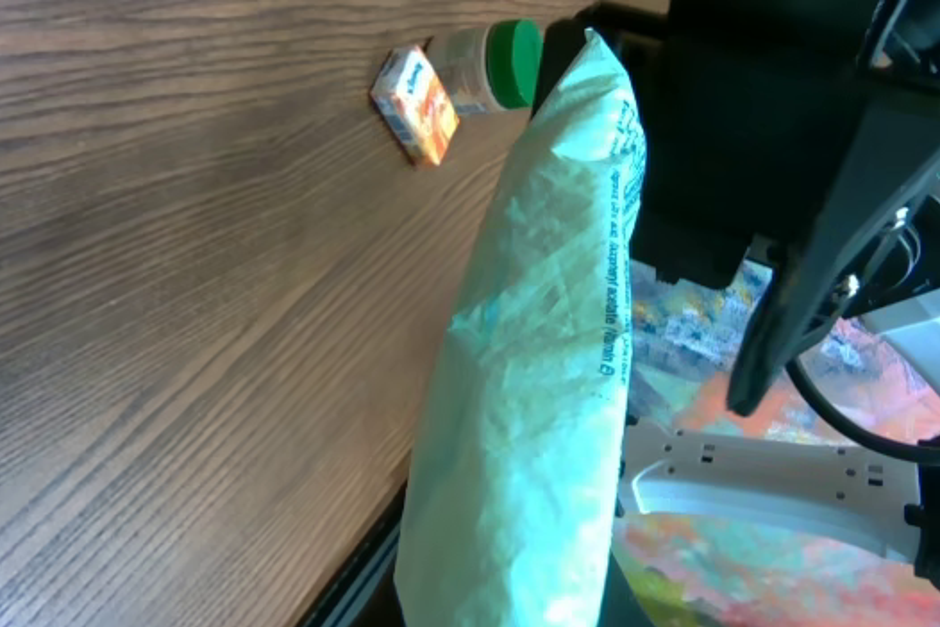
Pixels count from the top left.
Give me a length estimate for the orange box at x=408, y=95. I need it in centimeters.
7.9 cm
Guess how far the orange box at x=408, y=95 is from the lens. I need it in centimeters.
41.5 cm
